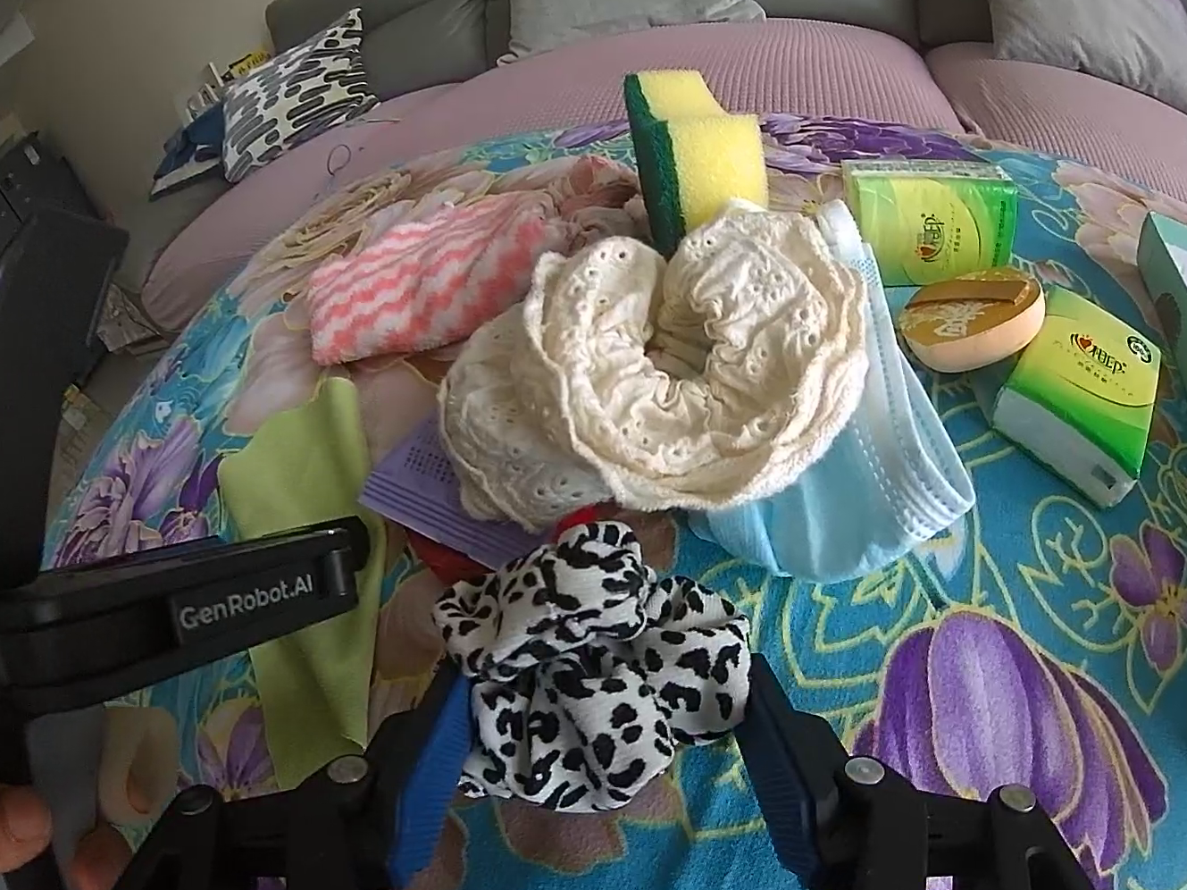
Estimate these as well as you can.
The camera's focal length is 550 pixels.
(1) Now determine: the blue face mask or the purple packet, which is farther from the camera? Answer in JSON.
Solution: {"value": "purple packet"}
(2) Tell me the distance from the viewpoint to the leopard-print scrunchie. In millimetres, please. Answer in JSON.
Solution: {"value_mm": 98}
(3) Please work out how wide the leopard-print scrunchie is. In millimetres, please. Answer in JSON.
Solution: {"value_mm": 53}
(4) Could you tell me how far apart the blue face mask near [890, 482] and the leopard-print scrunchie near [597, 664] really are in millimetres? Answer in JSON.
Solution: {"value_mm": 66}
